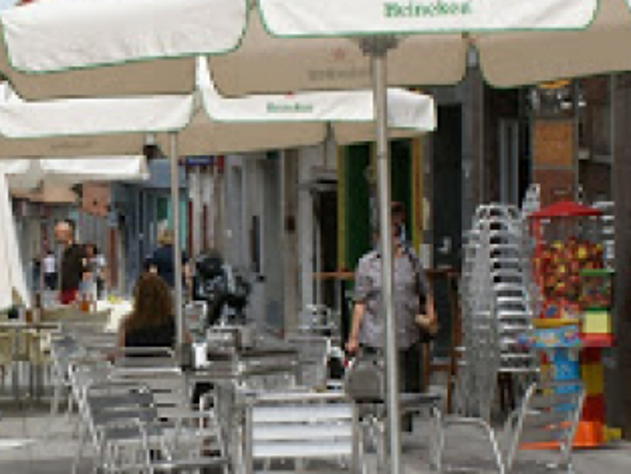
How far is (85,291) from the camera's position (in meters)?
30.0

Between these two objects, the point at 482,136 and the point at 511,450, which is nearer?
the point at 511,450

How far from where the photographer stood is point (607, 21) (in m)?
10.1

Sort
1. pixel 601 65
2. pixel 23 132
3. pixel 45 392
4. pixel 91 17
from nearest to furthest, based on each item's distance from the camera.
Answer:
pixel 91 17 → pixel 601 65 → pixel 23 132 → pixel 45 392

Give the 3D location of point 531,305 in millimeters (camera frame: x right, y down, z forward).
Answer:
(1594, 511, 17994)

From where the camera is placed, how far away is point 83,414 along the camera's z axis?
43.2 ft

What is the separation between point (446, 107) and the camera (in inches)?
1041

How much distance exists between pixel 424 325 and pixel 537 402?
263 inches

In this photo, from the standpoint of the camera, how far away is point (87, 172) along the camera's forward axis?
22.3 meters

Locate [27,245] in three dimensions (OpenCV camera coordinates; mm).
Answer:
(-9391, 251, 77817)

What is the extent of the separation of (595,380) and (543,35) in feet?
20.4

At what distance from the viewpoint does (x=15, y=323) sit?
2068 centimetres

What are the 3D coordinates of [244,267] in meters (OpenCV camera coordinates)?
(-1.34, 0.58, 45.82)

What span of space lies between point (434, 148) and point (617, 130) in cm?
872

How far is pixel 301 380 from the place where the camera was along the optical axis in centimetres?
1501

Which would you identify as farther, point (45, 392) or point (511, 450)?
point (45, 392)

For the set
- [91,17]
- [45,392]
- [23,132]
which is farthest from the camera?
[45,392]

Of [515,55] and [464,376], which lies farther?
[464,376]

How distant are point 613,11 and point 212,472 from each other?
20.1ft

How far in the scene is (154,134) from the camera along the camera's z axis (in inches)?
652

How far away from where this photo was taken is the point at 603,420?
17.6m

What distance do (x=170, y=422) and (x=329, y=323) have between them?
21.6 ft

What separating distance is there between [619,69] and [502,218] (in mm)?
6287
